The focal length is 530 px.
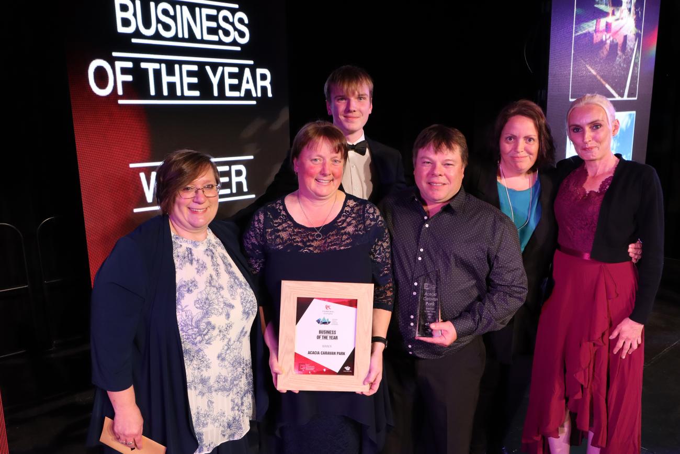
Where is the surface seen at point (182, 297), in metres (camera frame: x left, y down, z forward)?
(0.60, 0.27, 2.03)

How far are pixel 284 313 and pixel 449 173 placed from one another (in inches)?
35.4

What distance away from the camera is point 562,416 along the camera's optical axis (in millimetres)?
2822

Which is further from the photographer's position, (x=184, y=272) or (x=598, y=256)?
(x=598, y=256)

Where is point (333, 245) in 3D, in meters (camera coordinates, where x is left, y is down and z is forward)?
(0.03, 0.07, 2.17)

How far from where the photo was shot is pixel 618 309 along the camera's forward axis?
105 inches

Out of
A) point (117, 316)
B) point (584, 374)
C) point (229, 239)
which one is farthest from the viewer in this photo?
point (584, 374)

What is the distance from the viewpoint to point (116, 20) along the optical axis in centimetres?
307

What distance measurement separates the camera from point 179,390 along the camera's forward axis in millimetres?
2033

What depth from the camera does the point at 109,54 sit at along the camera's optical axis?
10.1 ft

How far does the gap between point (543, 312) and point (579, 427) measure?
600 mm

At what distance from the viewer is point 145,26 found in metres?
3.20

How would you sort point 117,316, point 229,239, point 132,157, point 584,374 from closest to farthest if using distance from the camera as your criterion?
point 117,316 → point 229,239 → point 584,374 → point 132,157

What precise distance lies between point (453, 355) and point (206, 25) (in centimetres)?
258

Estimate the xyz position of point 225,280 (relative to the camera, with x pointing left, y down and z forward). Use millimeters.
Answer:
(460, 217, 2148)

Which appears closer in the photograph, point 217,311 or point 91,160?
point 217,311

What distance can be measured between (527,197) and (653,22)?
3.63 meters

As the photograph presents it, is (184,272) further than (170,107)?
No

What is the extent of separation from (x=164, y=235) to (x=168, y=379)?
0.54 meters

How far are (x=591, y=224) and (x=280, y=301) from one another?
1596mm

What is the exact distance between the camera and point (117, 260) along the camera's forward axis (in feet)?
6.31

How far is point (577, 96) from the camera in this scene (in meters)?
4.26

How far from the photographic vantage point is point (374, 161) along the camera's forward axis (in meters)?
3.22
